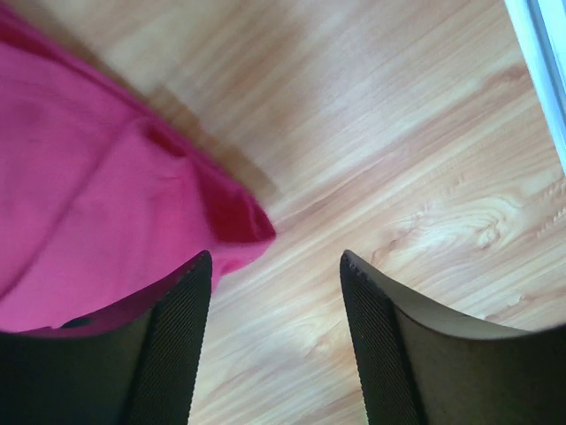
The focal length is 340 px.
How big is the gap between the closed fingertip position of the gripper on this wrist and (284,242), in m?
0.06

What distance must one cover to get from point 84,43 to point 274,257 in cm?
14.4

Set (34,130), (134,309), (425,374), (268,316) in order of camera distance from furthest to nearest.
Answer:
1. (268,316)
2. (34,130)
3. (134,309)
4. (425,374)

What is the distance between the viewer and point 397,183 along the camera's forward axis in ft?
0.62

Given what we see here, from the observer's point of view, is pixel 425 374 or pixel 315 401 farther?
pixel 315 401

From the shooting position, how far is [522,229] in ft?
0.71

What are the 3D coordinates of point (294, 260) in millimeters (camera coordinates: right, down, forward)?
(9, 31, 215)

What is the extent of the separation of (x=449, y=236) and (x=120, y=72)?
0.668 ft

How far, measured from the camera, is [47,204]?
7.06 inches

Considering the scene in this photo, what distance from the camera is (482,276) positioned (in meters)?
0.24

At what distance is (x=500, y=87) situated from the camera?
16.5 centimetres

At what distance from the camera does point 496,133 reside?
17.8 cm

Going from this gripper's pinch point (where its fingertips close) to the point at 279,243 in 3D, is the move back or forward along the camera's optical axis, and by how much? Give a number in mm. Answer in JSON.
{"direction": "forward", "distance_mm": 58}

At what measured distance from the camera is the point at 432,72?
15.9cm

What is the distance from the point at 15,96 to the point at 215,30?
92 millimetres

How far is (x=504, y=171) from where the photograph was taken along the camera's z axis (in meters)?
0.19

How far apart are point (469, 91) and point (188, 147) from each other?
0.457 feet

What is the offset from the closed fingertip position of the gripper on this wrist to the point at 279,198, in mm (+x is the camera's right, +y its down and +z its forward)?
(1, -27, 41)

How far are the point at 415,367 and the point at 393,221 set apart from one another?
14.6cm

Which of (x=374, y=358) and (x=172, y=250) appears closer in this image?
(x=374, y=358)

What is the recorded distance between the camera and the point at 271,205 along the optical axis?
0.630 ft

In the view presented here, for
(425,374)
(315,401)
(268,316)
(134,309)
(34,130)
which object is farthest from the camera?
(315,401)

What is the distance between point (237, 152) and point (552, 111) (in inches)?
6.43

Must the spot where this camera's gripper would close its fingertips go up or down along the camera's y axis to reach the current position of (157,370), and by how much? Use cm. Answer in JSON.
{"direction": "down", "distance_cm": 1.7}

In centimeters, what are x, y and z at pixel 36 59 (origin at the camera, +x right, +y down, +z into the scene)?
(-10.0, -6.3, 14.0)

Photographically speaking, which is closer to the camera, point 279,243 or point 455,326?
point 455,326

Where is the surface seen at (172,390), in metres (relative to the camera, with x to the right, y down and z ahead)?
(-0.028, 0.047, 0.090)
